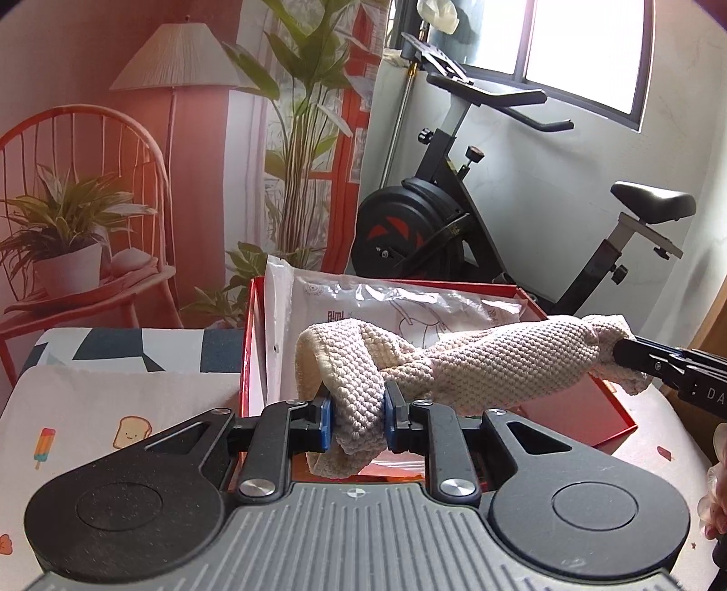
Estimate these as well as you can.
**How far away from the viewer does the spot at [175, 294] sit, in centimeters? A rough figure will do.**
65

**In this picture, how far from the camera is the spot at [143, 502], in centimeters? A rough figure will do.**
5

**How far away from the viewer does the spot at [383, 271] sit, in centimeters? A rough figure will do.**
122

